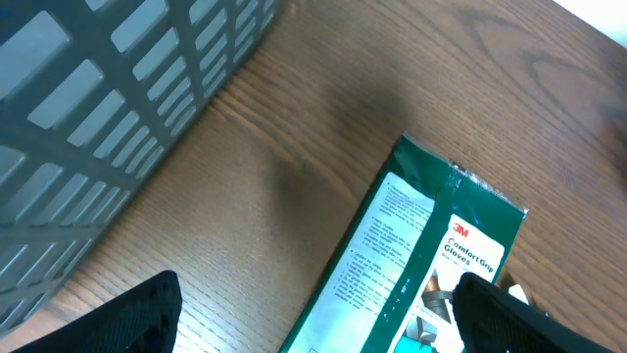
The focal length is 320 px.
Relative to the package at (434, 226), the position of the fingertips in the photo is lower.
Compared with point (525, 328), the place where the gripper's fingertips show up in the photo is higher.
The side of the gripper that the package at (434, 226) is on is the right.
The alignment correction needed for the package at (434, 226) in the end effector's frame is 11 cm to the right and 9 cm down.
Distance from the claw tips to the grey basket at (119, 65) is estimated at 11 cm.
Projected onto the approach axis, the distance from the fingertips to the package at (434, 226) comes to 16 cm.
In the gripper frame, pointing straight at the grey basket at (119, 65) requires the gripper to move up.
